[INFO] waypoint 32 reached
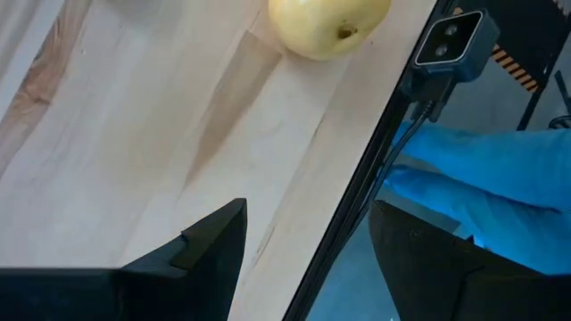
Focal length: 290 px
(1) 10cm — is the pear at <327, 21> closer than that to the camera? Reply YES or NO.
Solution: NO
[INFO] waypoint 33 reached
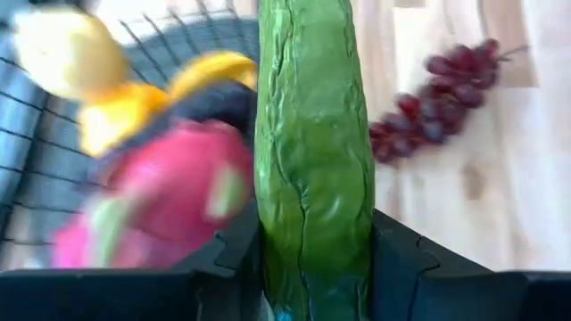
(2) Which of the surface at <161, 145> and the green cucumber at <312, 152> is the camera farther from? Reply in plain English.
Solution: The farther one is the surface at <161, 145>.
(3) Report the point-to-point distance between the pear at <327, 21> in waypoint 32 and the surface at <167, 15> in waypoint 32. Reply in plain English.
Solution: 10.0cm or so.
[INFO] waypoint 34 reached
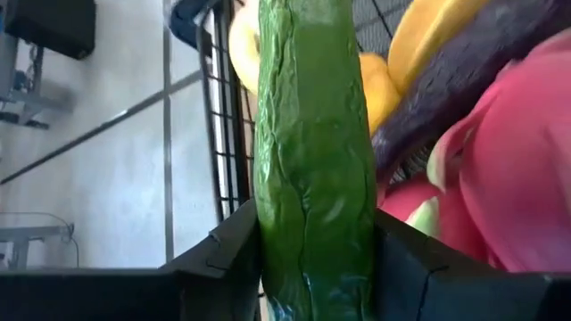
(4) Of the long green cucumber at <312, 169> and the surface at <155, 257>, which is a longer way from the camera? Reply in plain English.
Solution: That's the surface at <155, 257>.
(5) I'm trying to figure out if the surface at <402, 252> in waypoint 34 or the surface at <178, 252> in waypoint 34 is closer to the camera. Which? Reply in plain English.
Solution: The surface at <402, 252> in waypoint 34 is nearer.
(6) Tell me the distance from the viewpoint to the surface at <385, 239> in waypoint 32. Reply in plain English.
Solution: Somewhere near 9.2cm.
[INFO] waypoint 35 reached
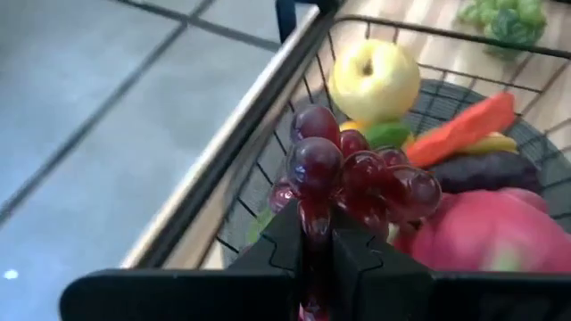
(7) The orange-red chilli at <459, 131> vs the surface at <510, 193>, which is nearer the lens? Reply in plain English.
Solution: That's the surface at <510, 193>.
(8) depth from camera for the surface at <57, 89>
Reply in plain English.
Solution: Around 181.0cm.
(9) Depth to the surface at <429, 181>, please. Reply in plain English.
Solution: Close to 11.5cm.
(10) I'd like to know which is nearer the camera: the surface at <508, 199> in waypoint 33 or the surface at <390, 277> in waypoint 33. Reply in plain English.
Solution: The surface at <390, 277> in waypoint 33 is closer to the camera.
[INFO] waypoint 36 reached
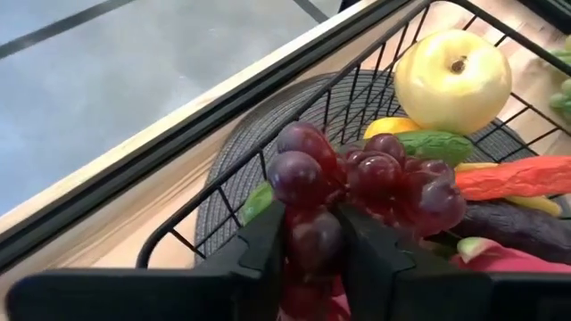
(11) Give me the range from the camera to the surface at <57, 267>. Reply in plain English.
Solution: Close to 23.0cm.
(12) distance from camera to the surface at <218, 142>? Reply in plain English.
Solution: Close to 28.5cm.
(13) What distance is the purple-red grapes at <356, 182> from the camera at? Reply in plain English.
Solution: Roughly 10.3cm.
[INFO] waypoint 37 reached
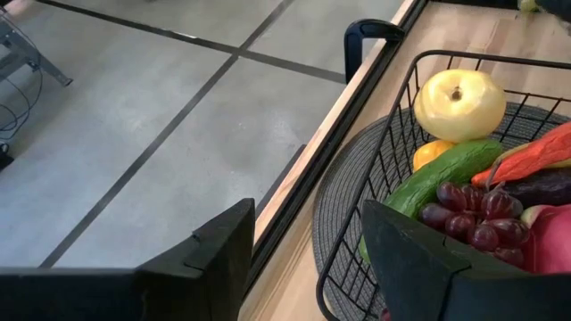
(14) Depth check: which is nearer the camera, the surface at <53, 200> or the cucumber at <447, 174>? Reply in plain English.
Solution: The cucumber at <447, 174> is the nearer one.
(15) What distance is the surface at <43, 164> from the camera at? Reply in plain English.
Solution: About 196.3cm from the camera.
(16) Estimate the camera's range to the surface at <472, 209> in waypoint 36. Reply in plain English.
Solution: About 18.6cm.
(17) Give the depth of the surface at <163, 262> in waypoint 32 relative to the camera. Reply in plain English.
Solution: Approximately 6.0cm.
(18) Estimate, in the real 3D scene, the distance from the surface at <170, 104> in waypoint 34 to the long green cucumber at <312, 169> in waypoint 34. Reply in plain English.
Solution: Around 214.8cm, point to point.
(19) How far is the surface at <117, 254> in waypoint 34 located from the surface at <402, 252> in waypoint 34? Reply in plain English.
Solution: I'd say 246.9cm.
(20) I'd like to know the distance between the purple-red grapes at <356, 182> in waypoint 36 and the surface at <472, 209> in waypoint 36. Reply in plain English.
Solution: That's roughly 12.9cm.
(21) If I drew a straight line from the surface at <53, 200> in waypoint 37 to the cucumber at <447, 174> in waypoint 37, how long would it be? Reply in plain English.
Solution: Estimated: 220.4cm.
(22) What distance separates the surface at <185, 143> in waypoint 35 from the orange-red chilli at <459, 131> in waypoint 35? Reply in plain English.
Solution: The distance is about 142.9cm.
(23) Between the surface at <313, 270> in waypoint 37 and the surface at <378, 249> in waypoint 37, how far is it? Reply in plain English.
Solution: It's about 26.0cm.
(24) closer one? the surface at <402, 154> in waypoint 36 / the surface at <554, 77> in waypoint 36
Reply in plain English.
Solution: The surface at <402, 154> in waypoint 36.
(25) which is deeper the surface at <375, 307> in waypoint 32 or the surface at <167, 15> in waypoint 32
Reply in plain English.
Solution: The surface at <375, 307> in waypoint 32, it's more distant.
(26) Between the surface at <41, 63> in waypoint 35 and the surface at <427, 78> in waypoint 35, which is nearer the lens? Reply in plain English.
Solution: Looks like the surface at <427, 78> in waypoint 35.
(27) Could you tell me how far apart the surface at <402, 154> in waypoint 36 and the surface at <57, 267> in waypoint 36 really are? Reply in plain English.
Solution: ~27.3cm
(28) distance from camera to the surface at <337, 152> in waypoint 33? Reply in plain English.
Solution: It's about 7.7cm away.
